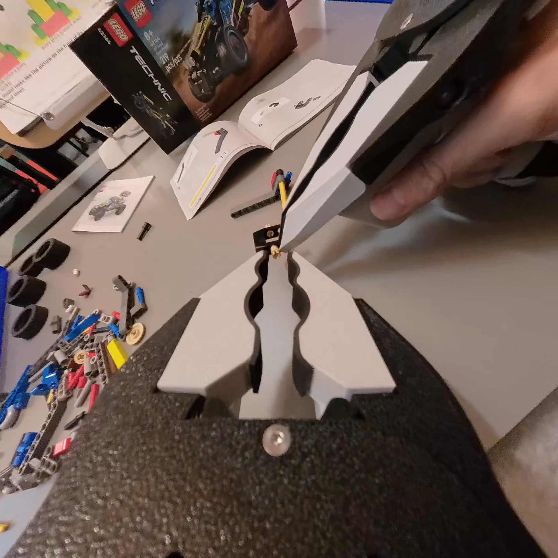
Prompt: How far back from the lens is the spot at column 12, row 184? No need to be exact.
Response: Approx. 176 centimetres

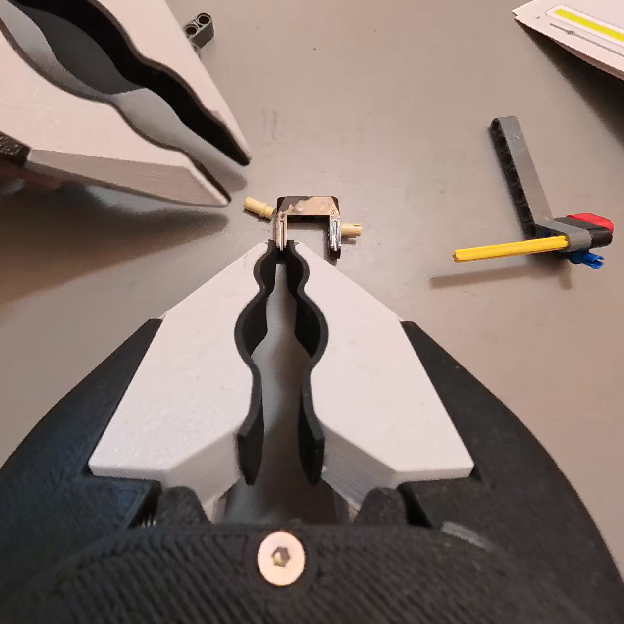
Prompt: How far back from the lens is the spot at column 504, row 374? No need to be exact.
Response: Approx. 15 centimetres

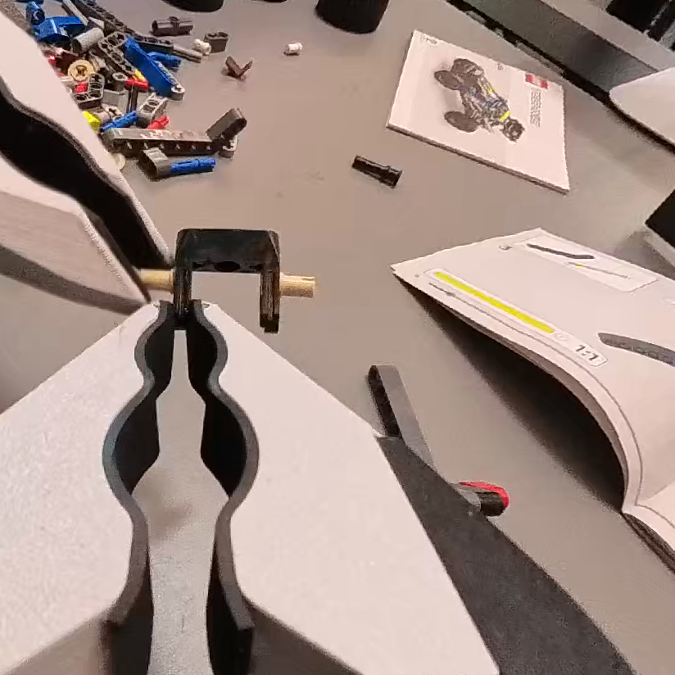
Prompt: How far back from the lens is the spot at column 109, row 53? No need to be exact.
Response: Approx. 32 centimetres

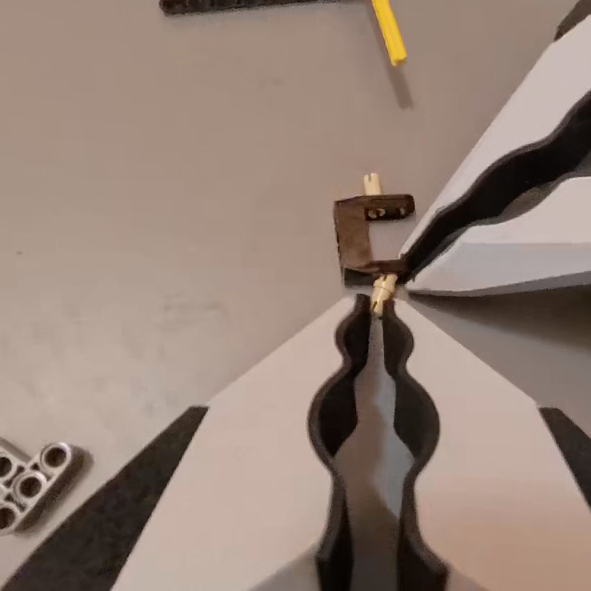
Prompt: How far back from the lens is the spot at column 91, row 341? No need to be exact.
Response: Approx. 15 centimetres

